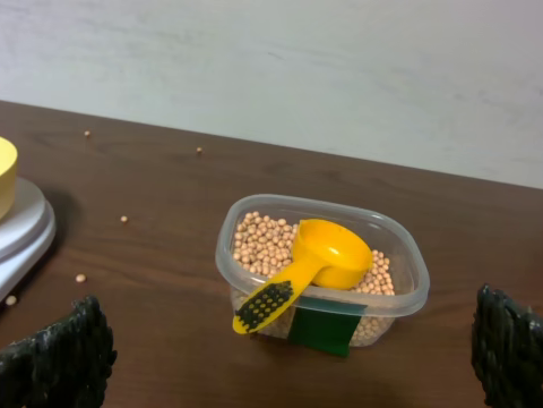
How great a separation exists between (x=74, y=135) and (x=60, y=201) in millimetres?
173

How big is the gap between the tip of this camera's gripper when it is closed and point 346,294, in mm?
156

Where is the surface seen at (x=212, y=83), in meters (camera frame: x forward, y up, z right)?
(0.566, 0.185, -0.091)

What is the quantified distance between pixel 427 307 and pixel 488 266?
12.9cm

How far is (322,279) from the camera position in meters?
0.26

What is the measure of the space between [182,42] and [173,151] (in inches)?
6.30

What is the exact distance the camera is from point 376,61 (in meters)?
0.54

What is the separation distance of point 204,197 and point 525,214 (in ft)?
1.58

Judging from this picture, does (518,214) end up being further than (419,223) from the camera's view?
Yes

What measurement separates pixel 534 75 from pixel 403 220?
326 mm

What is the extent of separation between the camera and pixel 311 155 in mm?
603

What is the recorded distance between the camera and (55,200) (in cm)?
39.6

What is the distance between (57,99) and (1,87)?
84 millimetres

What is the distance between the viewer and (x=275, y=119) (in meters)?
0.59

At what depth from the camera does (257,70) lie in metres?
0.56

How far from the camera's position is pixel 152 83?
0.57 metres

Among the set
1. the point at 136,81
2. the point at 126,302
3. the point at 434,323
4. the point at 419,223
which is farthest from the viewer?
the point at 136,81

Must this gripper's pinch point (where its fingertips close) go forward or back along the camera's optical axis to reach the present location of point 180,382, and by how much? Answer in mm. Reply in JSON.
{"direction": "forward", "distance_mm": 153}

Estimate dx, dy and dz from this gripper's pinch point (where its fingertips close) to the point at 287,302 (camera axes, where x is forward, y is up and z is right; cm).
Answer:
(12.3, -2.4, 0.7)

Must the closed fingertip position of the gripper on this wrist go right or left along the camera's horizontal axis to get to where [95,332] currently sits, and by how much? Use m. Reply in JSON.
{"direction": "left", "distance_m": 0.045}

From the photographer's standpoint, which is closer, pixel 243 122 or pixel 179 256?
pixel 179 256

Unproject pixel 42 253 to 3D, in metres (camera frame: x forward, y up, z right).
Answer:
(0.311, -0.041, -0.191)

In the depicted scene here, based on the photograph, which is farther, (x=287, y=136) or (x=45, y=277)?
(x=287, y=136)

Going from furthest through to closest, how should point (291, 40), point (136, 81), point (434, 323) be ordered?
point (136, 81) → point (291, 40) → point (434, 323)

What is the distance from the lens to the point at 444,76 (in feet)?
1.81

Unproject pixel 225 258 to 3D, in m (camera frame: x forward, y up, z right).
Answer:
(0.252, -0.037, -0.031)

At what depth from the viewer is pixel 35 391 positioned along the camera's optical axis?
0.226ft
